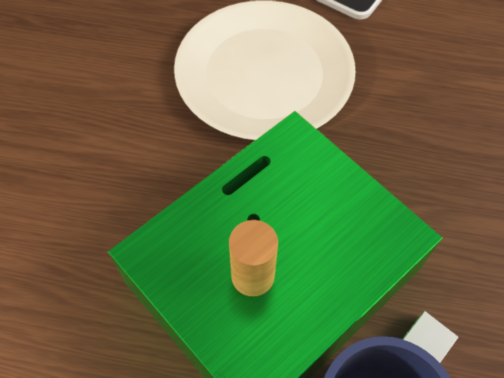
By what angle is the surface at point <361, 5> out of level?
0 deg
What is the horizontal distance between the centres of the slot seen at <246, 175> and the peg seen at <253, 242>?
67 mm
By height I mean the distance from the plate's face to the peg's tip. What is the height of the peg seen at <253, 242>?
48 mm
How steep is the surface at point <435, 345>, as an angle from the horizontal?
0 deg
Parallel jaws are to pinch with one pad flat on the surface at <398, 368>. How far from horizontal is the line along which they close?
1 deg
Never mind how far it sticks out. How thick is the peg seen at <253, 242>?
25 mm
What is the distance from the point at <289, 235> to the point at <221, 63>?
193 mm
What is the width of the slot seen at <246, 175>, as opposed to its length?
8 mm
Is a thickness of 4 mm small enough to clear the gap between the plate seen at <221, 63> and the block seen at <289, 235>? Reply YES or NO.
YES
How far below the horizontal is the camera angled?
61 deg
